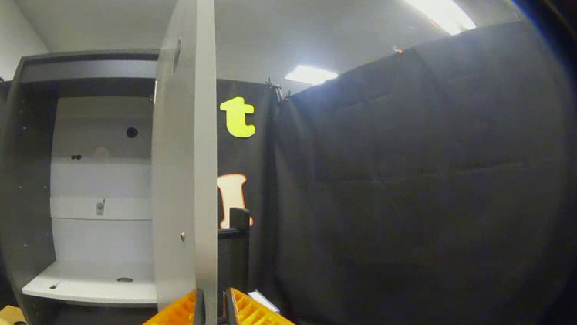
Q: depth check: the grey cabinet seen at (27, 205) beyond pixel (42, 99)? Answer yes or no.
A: No
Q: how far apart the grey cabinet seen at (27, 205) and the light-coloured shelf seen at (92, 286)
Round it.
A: About 29 centimetres
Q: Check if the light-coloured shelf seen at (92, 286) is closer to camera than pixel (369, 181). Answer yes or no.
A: Yes
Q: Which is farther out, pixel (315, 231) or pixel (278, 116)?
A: Pixel (278, 116)
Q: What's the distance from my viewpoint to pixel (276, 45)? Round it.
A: About 262 centimetres
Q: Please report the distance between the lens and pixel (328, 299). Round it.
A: About 101 centimetres
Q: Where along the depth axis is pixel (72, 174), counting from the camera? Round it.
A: About 55 centimetres
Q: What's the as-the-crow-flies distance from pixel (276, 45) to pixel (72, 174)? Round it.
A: About 265 centimetres
